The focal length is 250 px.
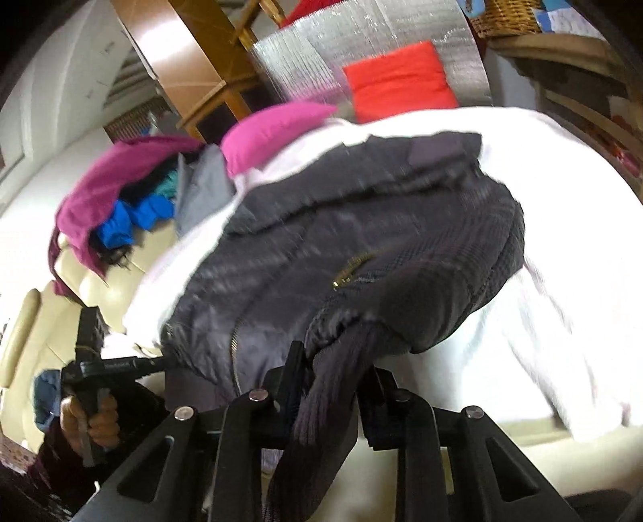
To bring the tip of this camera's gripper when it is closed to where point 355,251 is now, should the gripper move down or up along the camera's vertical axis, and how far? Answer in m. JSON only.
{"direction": "up", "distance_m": 0.071}

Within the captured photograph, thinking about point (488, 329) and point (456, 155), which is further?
point (456, 155)

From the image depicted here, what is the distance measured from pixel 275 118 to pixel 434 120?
0.50 meters

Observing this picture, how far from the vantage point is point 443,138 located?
11.15 inches

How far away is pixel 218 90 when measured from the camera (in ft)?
2.73

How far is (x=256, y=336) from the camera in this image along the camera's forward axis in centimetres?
24.3

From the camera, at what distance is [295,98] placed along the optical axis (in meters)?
1.01

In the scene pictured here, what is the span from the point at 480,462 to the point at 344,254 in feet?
0.81

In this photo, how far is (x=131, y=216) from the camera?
0.68 meters

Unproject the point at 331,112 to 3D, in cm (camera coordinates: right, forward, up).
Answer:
(2.5, 67.7, 56.5)

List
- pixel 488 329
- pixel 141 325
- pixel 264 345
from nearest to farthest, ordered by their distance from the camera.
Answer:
1. pixel 488 329
2. pixel 264 345
3. pixel 141 325

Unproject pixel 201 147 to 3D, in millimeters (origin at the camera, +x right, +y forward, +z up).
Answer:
(-607, 975, 664)

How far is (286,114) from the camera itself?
67.5 centimetres

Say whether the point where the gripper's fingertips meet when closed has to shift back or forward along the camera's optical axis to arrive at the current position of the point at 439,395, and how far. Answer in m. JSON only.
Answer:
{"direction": "forward", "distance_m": 0.032}

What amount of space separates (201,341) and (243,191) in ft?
2.34

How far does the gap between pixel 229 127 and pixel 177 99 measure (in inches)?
16.34

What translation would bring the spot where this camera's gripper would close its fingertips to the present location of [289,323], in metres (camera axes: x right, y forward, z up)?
(-0.034, 0.105, -0.003)

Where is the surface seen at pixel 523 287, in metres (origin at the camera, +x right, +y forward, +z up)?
(0.180, 0.170, -0.004)

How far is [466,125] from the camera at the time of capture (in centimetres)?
44.2

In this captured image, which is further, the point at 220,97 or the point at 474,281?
the point at 220,97

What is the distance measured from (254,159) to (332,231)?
594 millimetres

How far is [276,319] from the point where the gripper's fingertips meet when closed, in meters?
0.13

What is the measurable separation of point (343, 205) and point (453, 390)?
0.27 metres

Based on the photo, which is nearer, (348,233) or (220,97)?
(348,233)

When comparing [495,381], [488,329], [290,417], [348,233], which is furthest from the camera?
[348,233]

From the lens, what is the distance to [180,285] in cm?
51.5

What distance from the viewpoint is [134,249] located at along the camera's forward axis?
70.9 cm
